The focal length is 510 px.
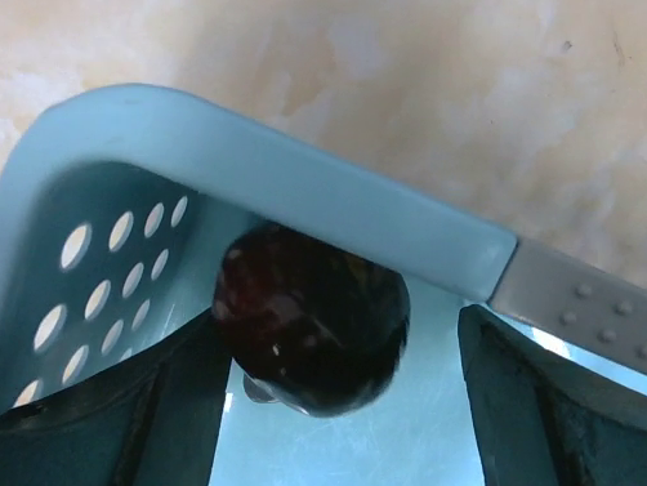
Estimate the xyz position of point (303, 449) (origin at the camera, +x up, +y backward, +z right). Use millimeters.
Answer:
(-68, -165, -7)

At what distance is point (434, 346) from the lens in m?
0.16

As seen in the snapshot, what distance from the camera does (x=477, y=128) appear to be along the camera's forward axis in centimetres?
14.5

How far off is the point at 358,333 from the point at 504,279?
5.3 cm

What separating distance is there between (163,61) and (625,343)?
132 millimetres

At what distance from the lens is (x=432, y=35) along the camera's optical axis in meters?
0.14

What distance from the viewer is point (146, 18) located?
0.14 m

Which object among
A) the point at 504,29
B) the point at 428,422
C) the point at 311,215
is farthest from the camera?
the point at 428,422

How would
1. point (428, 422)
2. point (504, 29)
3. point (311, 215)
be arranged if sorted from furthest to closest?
point (428, 422) → point (504, 29) → point (311, 215)

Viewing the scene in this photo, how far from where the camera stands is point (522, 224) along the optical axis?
150 mm

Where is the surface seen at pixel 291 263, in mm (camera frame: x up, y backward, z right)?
(-5, -114, -7)

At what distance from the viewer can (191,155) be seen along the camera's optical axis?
0.215ft

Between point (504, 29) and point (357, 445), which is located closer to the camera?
point (504, 29)

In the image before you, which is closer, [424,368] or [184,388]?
[184,388]

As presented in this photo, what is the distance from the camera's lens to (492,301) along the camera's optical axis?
2.67 inches

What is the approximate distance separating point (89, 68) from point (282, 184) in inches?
4.22

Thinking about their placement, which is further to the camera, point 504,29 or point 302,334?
point 504,29

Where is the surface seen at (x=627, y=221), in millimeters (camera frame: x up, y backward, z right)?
(7, -149, 93)

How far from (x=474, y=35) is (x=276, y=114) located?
6.0cm

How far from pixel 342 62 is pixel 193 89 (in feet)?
0.14

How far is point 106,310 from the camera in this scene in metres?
0.11

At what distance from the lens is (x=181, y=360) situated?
0.347 ft

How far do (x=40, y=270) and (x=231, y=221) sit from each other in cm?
7.5
